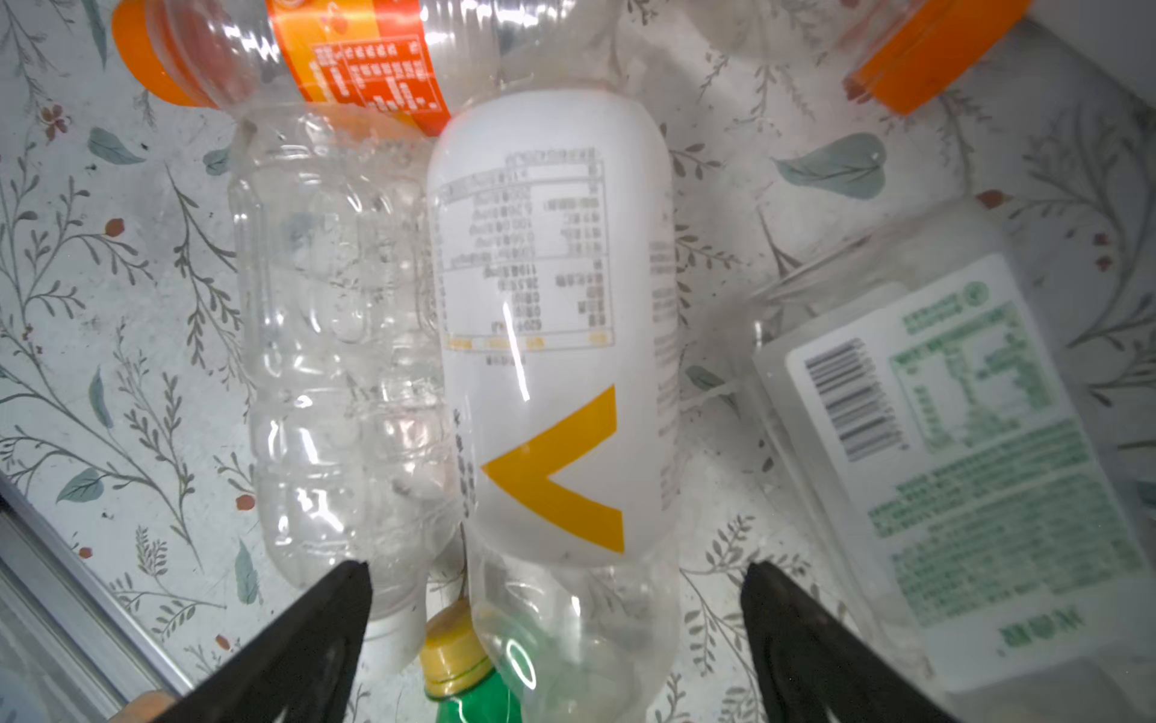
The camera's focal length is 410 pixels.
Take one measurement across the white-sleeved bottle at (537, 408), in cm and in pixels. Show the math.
Physical size ≈ 5.7 cm
Endpoints: (450, 413), (679, 400)
Size in pixels = √((679 - 450)² + (413 - 400)²) = 229 px
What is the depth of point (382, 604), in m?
0.126
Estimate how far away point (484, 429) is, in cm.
9.7
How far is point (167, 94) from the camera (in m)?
0.138
